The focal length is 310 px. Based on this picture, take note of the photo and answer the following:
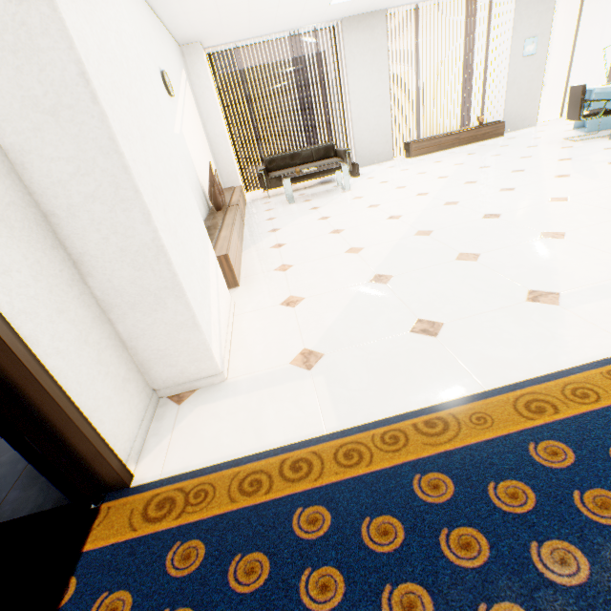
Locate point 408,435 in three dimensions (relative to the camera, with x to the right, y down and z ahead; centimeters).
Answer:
(42, 54, 126)

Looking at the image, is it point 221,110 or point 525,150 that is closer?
point 525,150

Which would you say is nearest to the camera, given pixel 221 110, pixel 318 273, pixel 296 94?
pixel 318 273

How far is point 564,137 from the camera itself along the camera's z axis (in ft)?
19.8

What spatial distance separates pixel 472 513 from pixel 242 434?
0.95 meters

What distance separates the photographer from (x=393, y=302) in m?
2.17

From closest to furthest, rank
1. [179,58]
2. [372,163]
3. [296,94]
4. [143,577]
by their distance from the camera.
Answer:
[143,577] < [179,58] < [372,163] < [296,94]

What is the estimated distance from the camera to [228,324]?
2244 millimetres

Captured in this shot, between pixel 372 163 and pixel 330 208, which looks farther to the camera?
pixel 372 163

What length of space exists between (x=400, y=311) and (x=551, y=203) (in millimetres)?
2487

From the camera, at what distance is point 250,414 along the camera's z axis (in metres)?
1.54

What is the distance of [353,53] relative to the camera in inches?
270

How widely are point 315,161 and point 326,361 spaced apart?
6.44m

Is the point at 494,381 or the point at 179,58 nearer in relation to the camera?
the point at 494,381

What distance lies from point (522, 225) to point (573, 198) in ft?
3.05

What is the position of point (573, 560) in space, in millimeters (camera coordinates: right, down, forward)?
(741, 707, 846)

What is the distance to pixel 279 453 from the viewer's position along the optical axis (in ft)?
4.29

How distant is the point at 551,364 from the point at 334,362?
41.0 inches

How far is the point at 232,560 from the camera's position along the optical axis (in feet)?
3.30

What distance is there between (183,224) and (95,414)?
3.49 feet

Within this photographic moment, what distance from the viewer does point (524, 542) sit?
0.90 m

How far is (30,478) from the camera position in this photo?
57.8 inches

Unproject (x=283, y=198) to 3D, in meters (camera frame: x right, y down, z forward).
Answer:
(-0.48, -2.28, 6.50)
